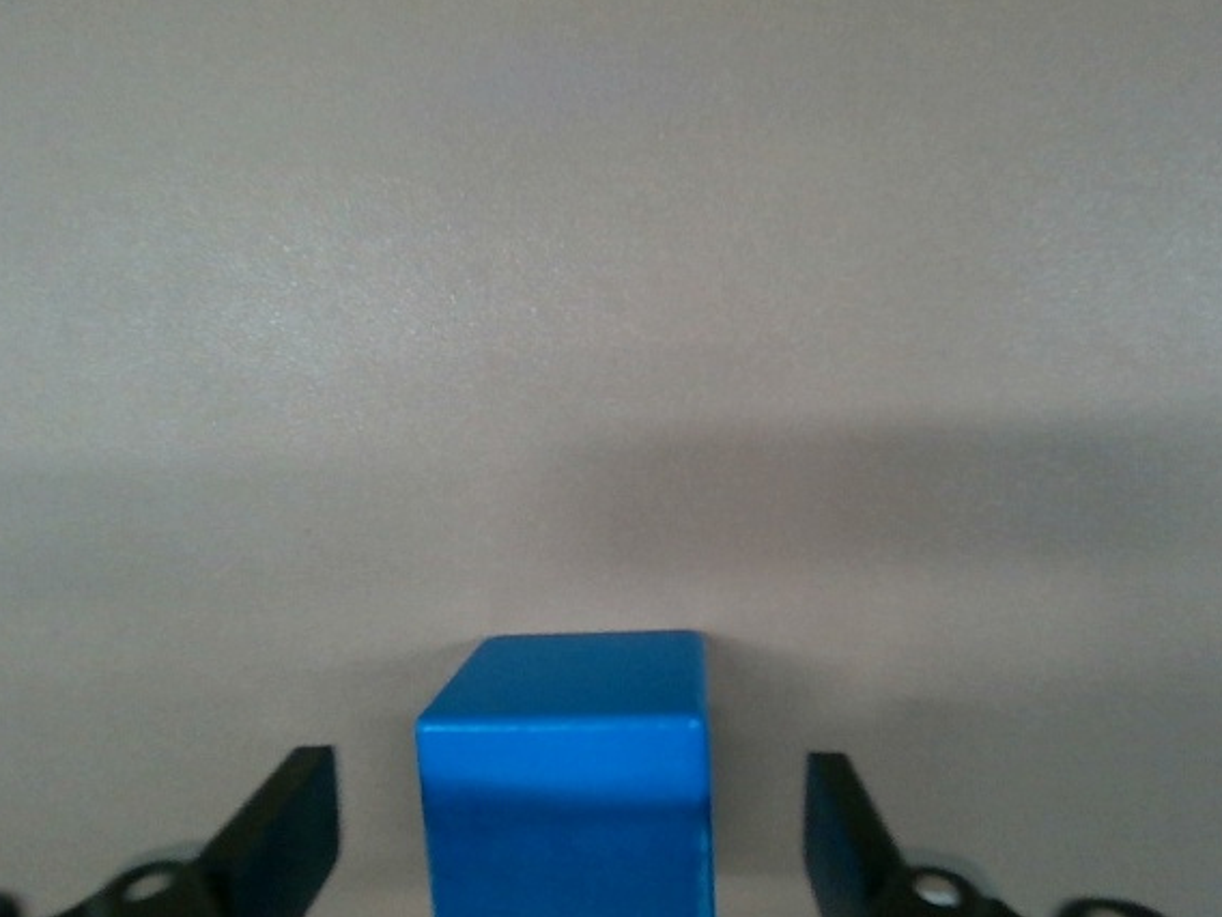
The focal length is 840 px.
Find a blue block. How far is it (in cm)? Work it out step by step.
Position in the image: (566, 765)
Endpoints: (425, 816), (709, 806)
Span in pixels = sqrt((709 - 425)^2 + (816 - 806)^2) = 284 px
Physical span ≈ 4.7 cm
Depth = focal length * physical span / span in pixels = 840 * 4.7 / 284 = 13.9 cm
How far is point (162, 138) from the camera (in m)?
0.180
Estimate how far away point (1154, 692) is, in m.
0.180
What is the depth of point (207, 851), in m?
0.116
